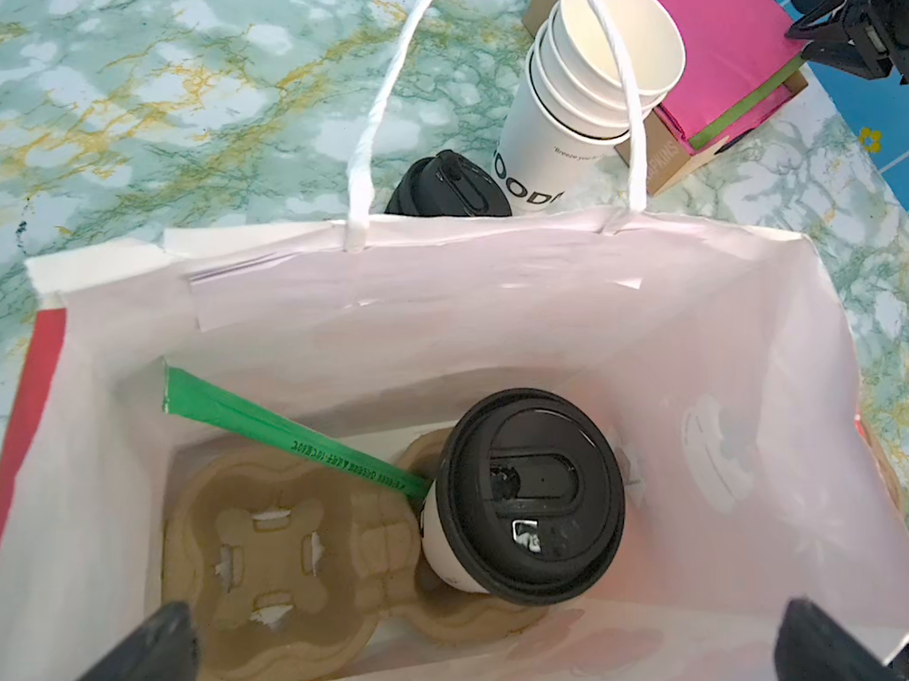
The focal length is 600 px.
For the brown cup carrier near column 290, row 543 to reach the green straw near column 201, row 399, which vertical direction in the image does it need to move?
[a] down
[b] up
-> b
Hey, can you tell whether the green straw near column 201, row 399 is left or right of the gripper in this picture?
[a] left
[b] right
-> a
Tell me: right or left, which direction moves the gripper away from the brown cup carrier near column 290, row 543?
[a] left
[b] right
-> b
